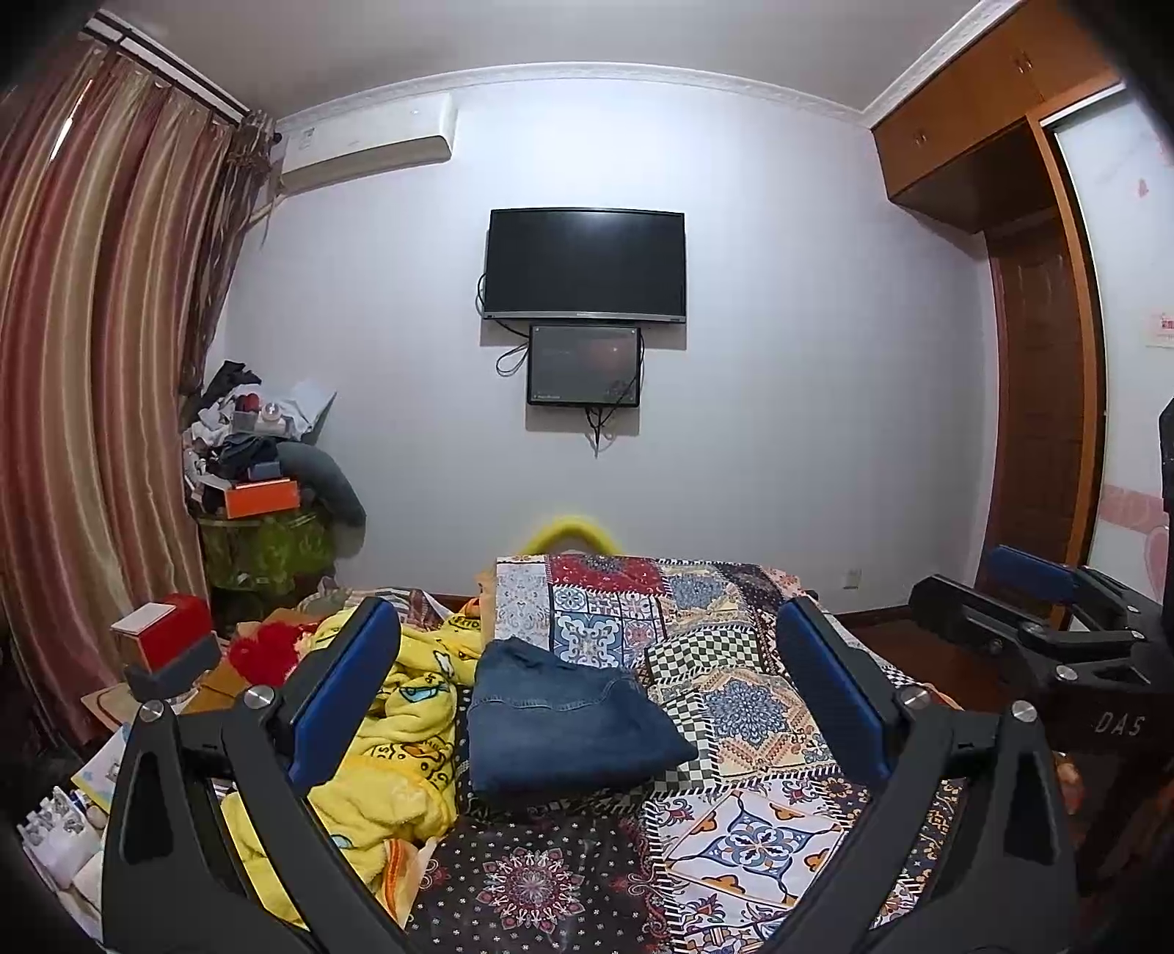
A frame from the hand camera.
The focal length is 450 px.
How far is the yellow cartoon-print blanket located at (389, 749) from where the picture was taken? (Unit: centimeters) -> 43 centimeters.
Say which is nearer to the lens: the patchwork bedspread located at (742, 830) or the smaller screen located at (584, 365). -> The patchwork bedspread sits closer.
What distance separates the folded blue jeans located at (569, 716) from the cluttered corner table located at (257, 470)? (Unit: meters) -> That's roughly 1.27 meters.
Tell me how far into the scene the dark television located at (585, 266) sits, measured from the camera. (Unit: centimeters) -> Roughly 146 centimeters from the viewpoint.
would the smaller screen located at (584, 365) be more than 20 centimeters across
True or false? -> True
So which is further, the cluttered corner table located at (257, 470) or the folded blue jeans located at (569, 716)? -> Looks like the cluttered corner table.
